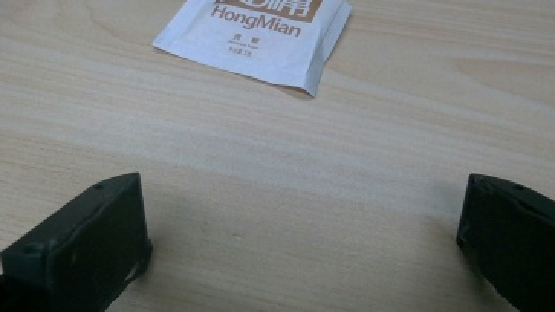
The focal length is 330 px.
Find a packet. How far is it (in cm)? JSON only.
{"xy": [254, 29], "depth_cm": 13.2}
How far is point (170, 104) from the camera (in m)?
0.119
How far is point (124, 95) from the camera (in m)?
0.122
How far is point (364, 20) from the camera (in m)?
0.138
